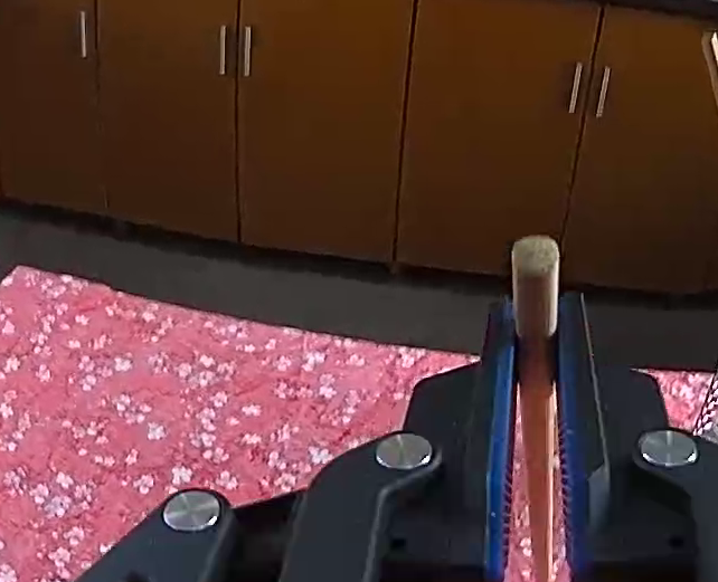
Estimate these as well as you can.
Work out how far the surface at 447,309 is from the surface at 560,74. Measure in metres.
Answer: Around 0.59 m
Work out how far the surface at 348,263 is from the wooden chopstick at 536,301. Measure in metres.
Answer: Around 1.61 m
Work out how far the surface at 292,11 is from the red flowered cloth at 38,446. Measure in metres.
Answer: Around 1.17 m
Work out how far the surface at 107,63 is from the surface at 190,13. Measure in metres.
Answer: Around 0.26 m
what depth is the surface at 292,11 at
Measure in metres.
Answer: Around 1.34 m
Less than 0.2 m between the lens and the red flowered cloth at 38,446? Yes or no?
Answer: No
